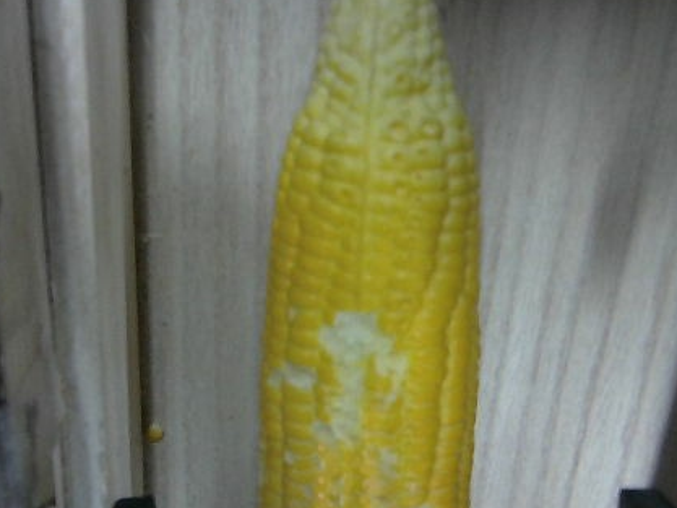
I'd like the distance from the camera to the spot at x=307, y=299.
I'd say 15.5 centimetres.

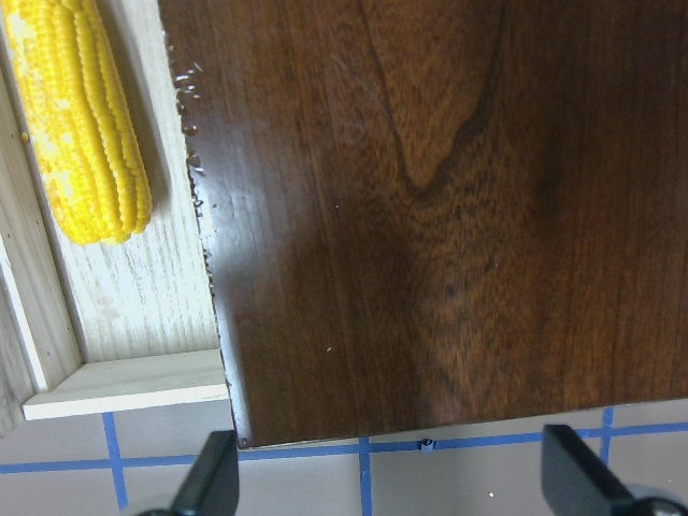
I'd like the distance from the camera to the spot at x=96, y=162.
I'd say 25.4 centimetres.

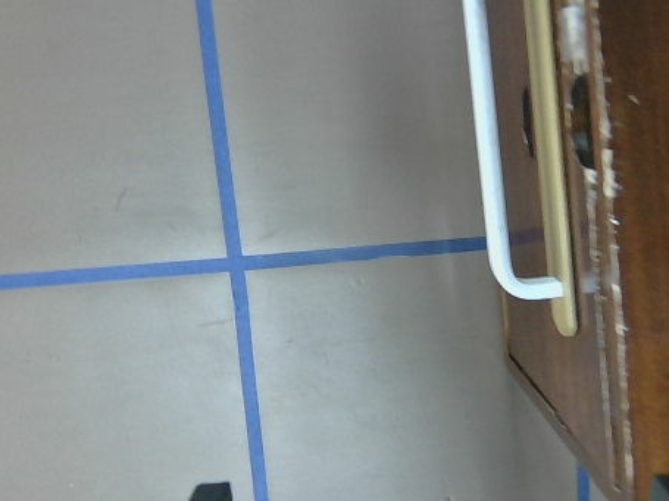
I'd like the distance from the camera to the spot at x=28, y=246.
I'd say 47.3 centimetres.

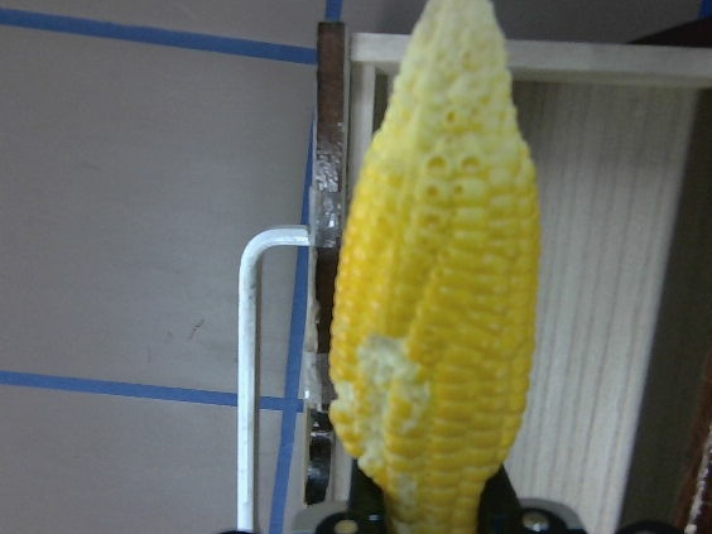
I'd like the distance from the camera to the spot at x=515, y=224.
I'd say 11.7 centimetres.

